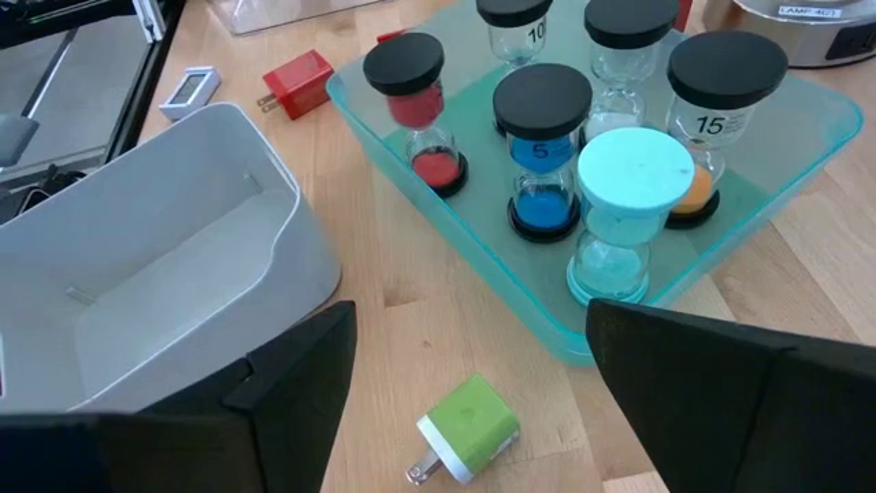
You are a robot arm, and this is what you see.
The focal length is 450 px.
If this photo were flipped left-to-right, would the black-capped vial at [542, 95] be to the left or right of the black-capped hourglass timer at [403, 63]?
left
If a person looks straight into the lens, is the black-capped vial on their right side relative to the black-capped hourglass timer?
no
